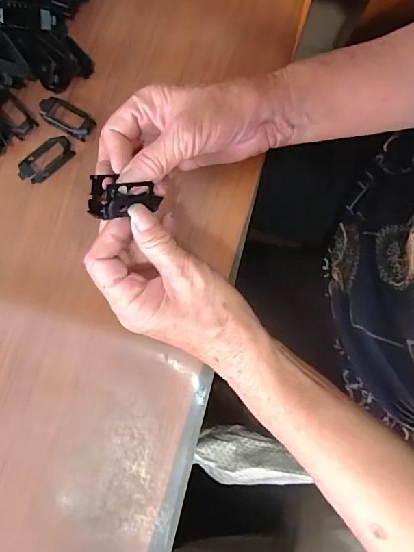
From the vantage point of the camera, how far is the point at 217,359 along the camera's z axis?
262mm

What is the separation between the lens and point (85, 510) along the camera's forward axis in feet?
1.09

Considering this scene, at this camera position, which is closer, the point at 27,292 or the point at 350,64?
the point at 350,64

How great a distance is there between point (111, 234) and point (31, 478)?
0.21 meters

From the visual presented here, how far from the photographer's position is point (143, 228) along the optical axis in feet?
0.85

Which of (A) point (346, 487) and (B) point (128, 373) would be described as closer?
(A) point (346, 487)

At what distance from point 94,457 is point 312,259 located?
1.134 feet

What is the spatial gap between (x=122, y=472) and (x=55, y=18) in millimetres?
387

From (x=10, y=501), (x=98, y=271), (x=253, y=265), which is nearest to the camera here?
(x=98, y=271)

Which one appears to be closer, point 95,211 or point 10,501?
point 95,211

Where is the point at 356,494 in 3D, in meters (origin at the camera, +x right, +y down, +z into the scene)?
(0.085, 0.125, 0.264)

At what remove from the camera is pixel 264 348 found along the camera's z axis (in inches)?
10.41

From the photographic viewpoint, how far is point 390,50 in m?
0.28

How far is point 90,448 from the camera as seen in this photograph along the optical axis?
33.3 cm

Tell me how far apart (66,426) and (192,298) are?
166mm

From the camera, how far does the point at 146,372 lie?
0.34 m

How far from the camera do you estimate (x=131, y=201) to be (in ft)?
0.85

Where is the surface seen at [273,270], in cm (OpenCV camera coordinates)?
(8.3, -1.0, 54.4)

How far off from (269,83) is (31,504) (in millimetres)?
352

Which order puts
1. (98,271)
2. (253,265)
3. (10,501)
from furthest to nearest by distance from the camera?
(253,265) > (10,501) > (98,271)

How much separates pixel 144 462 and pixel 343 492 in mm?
145

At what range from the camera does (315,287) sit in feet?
1.76

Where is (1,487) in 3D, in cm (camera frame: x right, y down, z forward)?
(-16.0, 16.2, 33.4)
